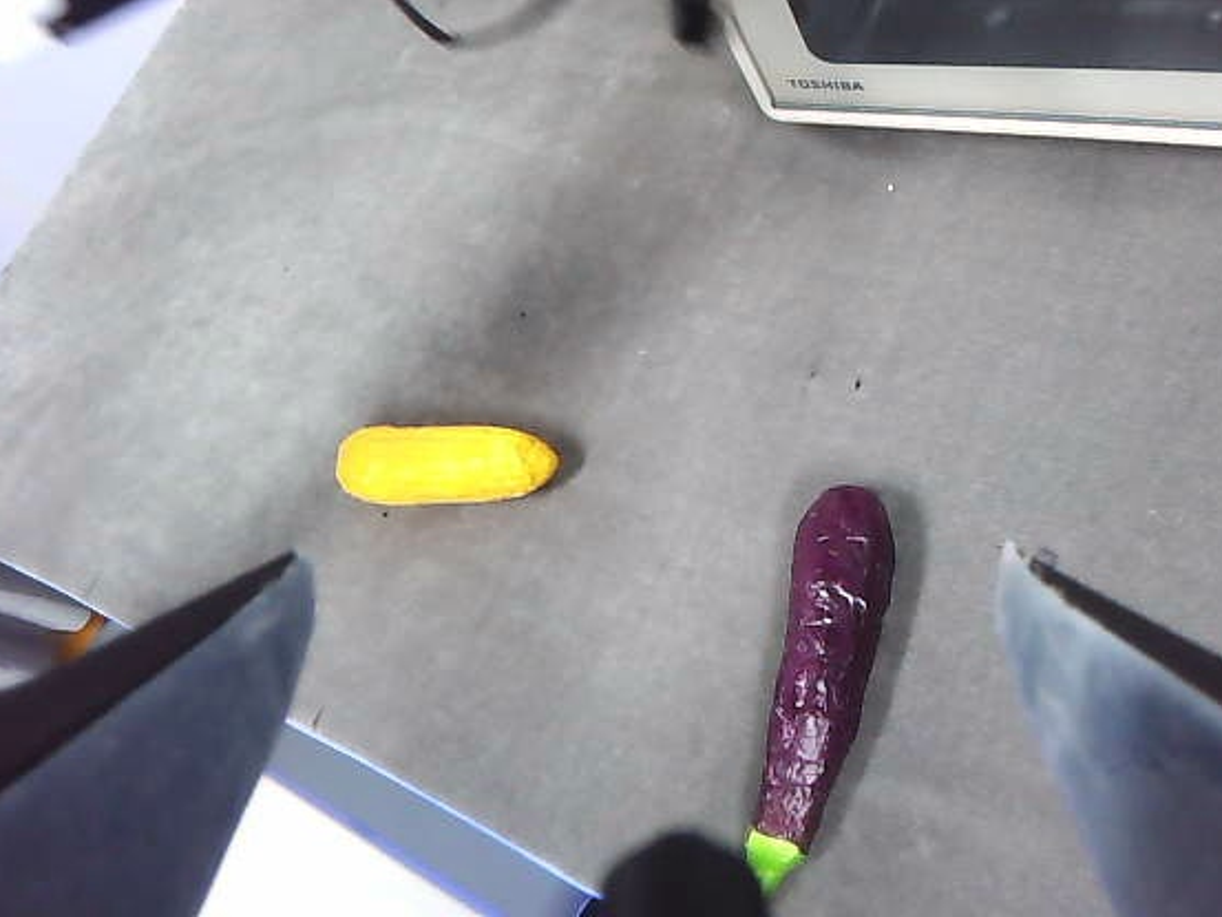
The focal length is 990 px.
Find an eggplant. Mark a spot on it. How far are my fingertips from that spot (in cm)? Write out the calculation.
Where the fingertips would meet: at (668, 576), depth: about 13.4 cm
Eggplant: at (840, 575), depth: about 40.1 cm
Forward = object depth - fingertip depth = 40.1 - 13.4 = 26.7 cm
Right of the fingertips: about 6.9 cm
Down from the fingertips: about 5.2 cm
Distance = sqrt(forward^2 + right^2 + down^2) = sqrt(26.7^2 + 6.9^2 + 5.2^2) = 28.1 cm
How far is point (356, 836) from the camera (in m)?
0.490
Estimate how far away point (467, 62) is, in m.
0.718
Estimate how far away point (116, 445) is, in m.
0.690
